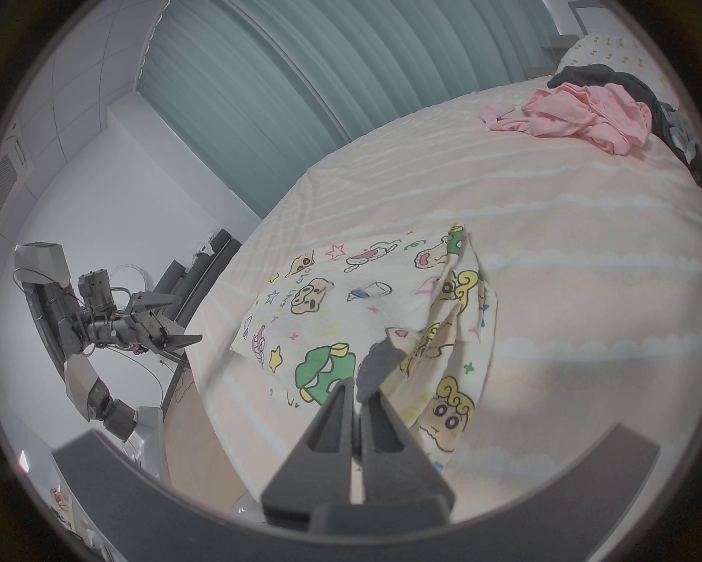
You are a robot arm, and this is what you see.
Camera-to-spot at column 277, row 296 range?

Its depth is about 21.9 centimeters.

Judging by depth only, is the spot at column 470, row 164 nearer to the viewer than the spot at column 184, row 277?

Yes.

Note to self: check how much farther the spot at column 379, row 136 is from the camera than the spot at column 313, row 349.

62.3 centimeters.

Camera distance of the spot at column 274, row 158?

153.6 centimeters, roughly.

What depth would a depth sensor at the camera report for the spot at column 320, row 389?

10.9 centimeters or so.

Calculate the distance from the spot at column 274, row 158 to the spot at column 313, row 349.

That's roughly 199.0 centimeters.

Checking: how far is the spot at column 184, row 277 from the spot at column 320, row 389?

Around 248.9 centimeters.

